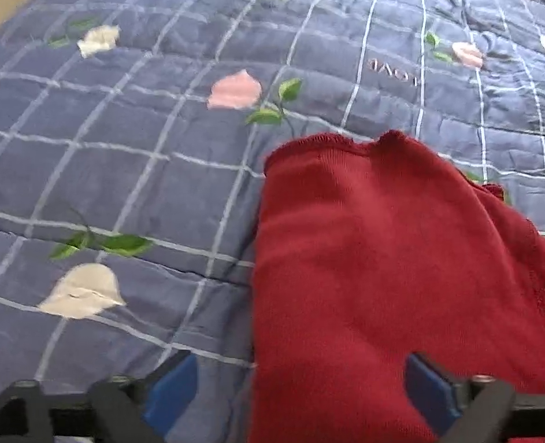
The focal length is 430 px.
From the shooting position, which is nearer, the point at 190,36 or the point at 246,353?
the point at 246,353

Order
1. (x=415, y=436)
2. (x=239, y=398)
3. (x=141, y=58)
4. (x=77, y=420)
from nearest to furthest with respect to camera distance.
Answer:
(x=77, y=420) → (x=415, y=436) → (x=239, y=398) → (x=141, y=58)

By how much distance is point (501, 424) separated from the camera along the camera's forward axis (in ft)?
0.24

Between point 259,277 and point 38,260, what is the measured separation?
0.493ft

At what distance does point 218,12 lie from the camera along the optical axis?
1.421 ft

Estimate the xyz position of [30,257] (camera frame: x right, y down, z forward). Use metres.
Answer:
(-0.162, 0.021, 0.253)

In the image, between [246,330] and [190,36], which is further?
[190,36]

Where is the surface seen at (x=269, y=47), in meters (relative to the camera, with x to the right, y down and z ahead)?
(-0.005, -0.172, 0.402)

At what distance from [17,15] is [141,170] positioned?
345 mm

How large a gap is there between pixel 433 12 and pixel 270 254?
1.554 feet

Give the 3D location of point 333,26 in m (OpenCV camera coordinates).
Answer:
(0.064, -0.219, 0.444)

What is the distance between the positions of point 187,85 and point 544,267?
1.034ft

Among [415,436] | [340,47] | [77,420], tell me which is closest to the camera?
[77,420]

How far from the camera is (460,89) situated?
418 millimetres

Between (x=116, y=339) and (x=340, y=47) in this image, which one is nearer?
(x=116, y=339)

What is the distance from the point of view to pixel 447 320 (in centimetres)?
21.4

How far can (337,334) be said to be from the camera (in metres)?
0.20

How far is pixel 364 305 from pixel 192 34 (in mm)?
331

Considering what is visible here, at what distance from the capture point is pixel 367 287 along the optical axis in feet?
0.70

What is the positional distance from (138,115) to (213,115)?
61 mm

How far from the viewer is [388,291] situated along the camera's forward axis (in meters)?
0.22

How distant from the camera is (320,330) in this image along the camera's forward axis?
195mm

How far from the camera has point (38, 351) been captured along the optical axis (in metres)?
0.22
